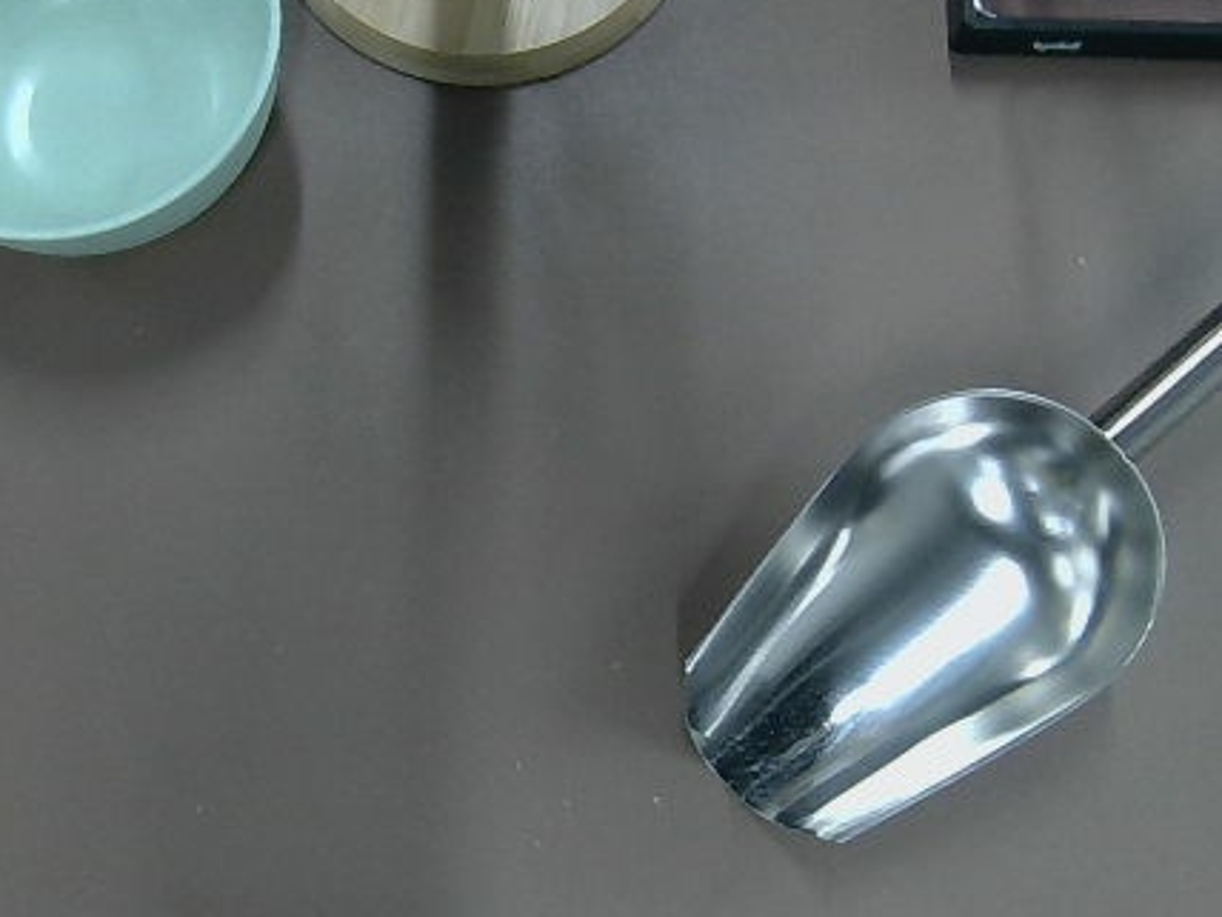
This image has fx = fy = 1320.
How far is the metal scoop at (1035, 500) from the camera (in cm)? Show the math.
Physical span ≈ 8.9 cm
Edges: (967, 392), (1132, 656)
Apparent span = √((1132 - 967)² + (656 - 392)²) = 311 px
Depth = focal length · physical span / apparent span = 1320 · 8.9 / 311 = 37.8 cm
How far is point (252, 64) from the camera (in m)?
0.42
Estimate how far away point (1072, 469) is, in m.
0.39
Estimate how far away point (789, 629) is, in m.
0.39
